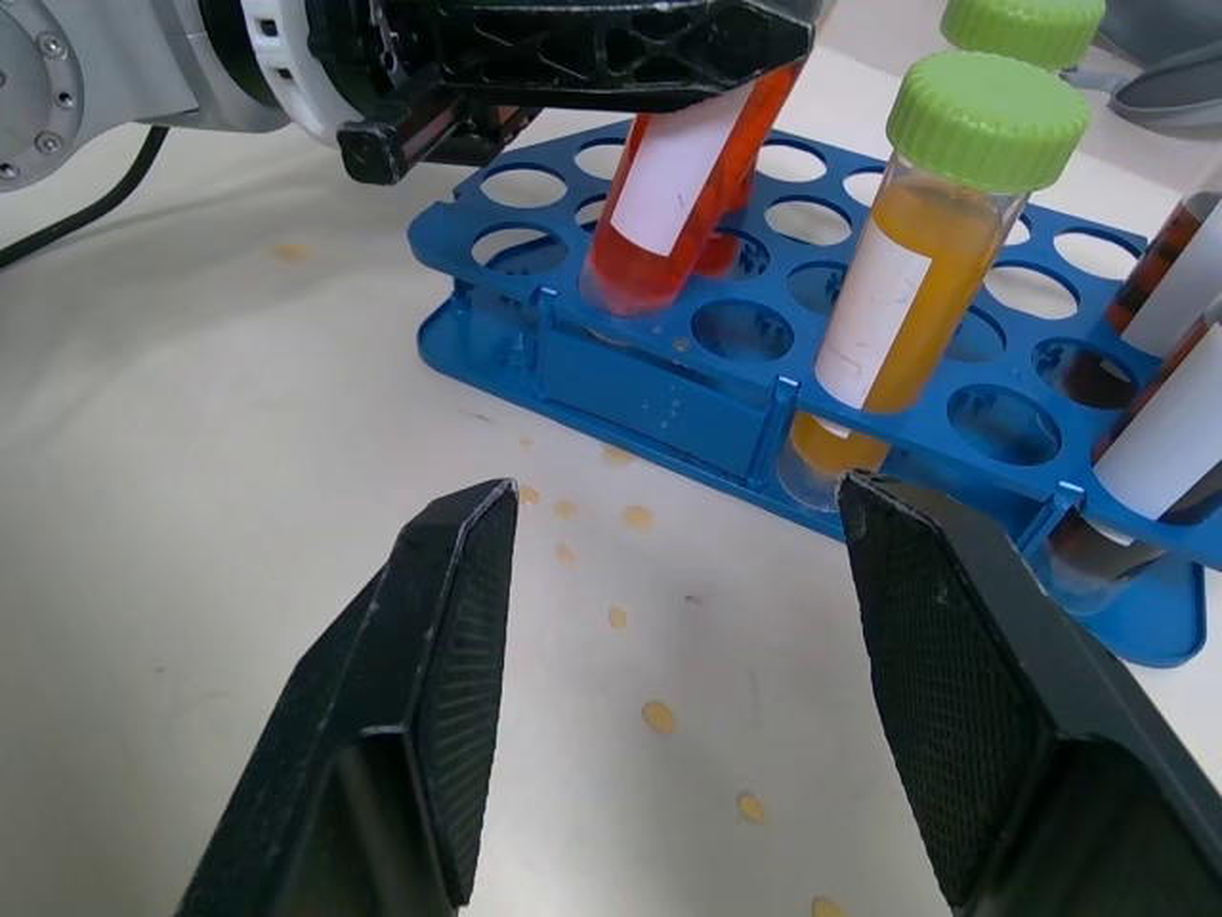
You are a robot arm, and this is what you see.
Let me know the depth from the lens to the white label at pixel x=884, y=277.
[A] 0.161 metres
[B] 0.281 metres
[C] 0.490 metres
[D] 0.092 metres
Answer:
A
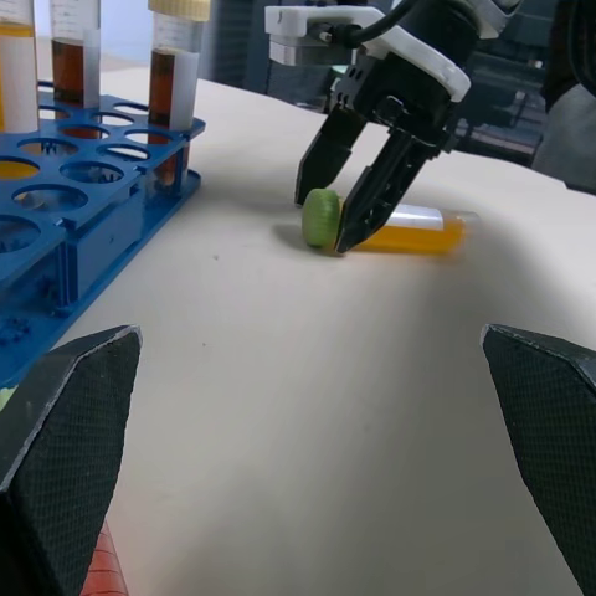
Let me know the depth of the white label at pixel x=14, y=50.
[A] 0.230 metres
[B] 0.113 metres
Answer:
A
